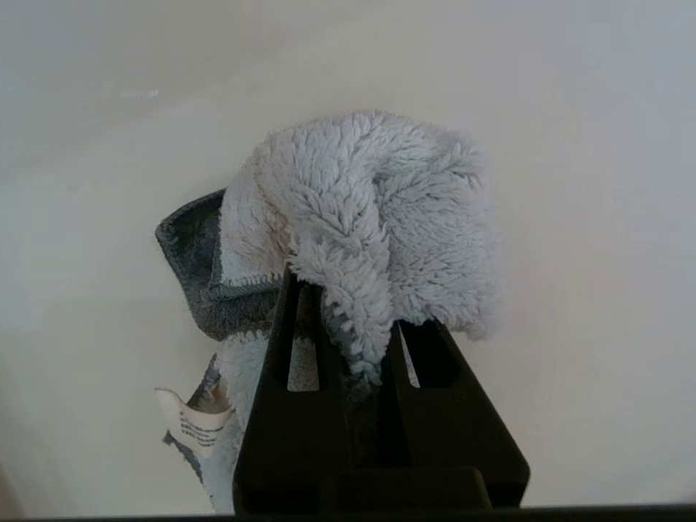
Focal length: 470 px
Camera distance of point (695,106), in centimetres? It's 21.4 centimetres away.
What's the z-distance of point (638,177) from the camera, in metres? Depth: 0.214 metres.
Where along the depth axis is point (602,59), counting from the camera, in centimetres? Around 21.3 centimetres.
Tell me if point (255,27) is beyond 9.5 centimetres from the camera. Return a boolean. true
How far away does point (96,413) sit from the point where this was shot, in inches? Somewhere near 7.8 inches.
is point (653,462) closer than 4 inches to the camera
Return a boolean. false
